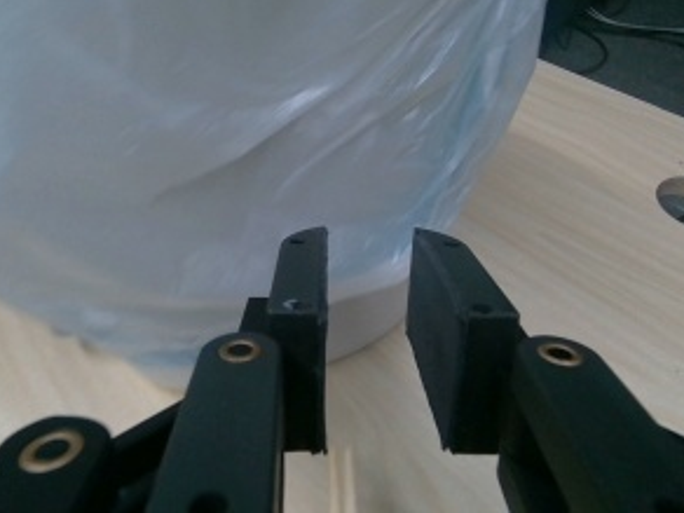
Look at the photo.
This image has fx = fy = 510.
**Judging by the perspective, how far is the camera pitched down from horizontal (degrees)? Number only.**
52

